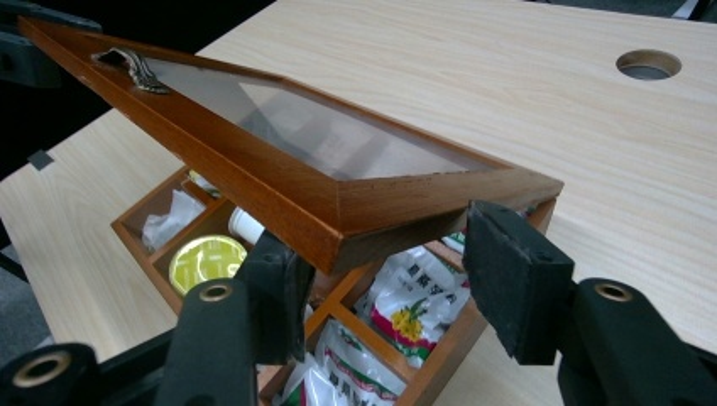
What's the depth to the spot at (x=396, y=359)? Report lengths in cm. approx. 18.2cm
What's the depth to the spot at (x=634, y=73)? Report lengths in cm. approx. 34.3cm
What's the depth to the spot at (x=381, y=383)? Report lengths in cm. approx. 19.7cm
